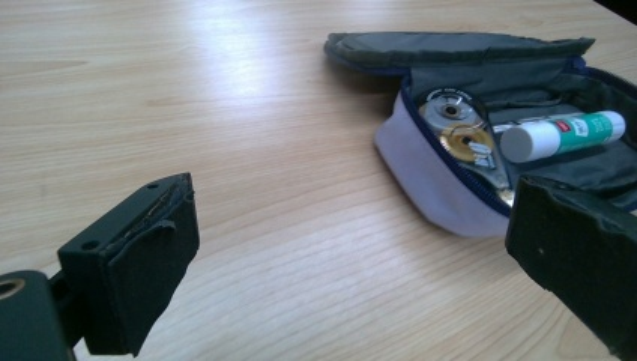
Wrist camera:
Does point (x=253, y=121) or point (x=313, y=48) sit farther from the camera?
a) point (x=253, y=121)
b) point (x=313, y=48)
b)
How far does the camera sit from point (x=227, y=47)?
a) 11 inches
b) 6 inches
a)
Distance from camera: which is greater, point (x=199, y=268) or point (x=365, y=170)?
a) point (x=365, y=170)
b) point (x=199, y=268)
a)
